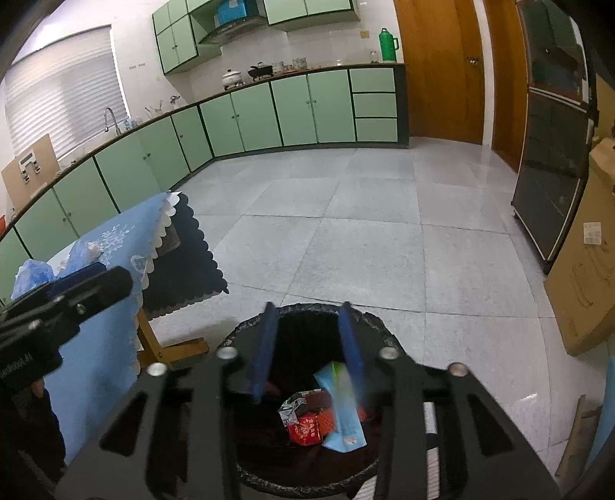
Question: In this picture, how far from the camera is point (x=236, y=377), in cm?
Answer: 7.0 cm

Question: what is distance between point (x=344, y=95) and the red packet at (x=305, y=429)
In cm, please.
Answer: 211.6 cm

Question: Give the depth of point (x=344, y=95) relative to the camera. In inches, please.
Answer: 64.3 in

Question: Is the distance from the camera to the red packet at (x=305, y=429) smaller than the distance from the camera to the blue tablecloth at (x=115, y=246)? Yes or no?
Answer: no

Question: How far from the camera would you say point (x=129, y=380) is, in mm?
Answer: 157 mm

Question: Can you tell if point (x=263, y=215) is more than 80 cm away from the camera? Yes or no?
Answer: yes

